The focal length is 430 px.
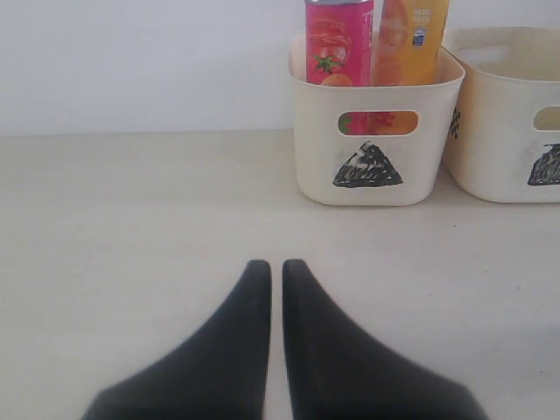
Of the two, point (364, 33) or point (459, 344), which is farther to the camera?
point (364, 33)

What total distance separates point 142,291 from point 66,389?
9.8cm

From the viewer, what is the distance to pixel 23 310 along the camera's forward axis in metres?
0.37

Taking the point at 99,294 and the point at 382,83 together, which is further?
the point at 382,83

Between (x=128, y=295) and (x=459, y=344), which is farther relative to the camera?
(x=128, y=295)

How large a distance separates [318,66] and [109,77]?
0.37m

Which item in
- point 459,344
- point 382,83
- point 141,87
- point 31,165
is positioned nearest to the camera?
point 459,344

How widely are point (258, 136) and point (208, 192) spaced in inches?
7.25

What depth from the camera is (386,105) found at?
40.7cm

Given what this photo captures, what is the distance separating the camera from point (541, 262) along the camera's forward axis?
1.327ft

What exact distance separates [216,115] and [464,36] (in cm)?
38.0

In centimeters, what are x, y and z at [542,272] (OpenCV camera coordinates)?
(23.8, 7.4, 39.3)

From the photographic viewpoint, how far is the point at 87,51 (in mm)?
631

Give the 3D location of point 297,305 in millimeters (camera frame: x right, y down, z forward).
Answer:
(4, 24, 90)

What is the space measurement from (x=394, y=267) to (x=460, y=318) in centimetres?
7.3

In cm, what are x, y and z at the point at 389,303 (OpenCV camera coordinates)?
(9.4, 9.5, 36.4)

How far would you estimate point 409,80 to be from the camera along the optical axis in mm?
466

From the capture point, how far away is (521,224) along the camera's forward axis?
0.46m

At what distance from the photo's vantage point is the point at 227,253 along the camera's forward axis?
42.6cm

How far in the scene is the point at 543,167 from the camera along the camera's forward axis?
455 millimetres

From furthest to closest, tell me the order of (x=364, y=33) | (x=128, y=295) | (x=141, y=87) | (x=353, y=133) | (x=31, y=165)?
(x=141, y=87), (x=31, y=165), (x=353, y=133), (x=364, y=33), (x=128, y=295)

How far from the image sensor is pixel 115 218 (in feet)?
1.60

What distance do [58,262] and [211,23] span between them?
1.238 feet
